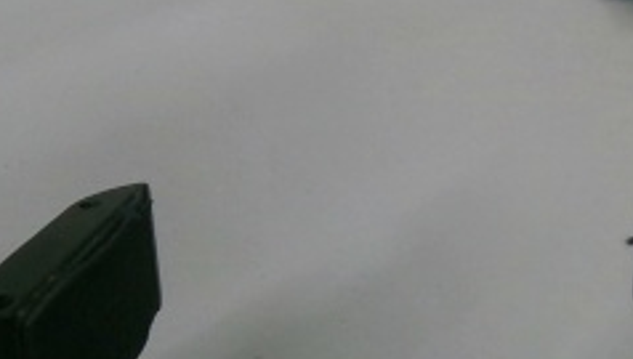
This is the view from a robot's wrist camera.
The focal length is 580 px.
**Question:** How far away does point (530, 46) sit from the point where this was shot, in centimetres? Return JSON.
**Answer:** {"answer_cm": 19.8}

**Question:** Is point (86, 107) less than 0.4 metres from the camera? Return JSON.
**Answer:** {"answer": true}

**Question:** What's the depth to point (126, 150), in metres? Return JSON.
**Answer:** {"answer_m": 0.159}

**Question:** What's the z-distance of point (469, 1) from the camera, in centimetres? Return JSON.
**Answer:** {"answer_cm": 20.9}

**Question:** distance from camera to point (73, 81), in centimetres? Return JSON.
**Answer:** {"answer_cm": 17.3}

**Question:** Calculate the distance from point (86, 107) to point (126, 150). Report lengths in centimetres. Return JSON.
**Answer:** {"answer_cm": 2.0}

